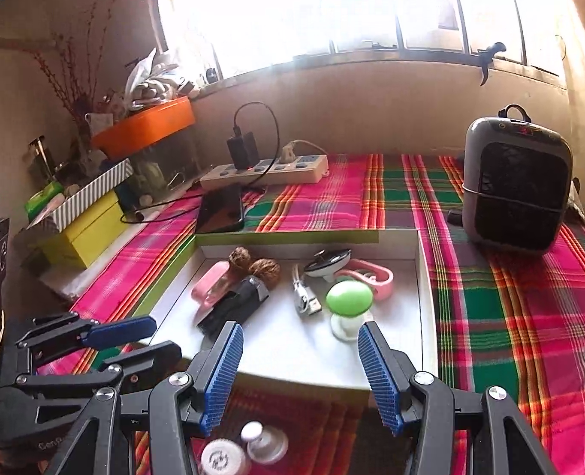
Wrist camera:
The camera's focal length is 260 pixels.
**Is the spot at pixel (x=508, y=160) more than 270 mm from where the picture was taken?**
No

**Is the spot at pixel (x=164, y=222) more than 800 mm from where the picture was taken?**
No

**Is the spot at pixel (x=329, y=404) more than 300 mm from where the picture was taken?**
No

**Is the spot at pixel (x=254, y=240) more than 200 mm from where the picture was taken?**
Yes

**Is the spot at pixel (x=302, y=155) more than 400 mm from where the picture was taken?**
Yes

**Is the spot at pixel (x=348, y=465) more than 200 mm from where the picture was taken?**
No

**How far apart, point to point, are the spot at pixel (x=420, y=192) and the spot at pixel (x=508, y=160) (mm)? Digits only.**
180

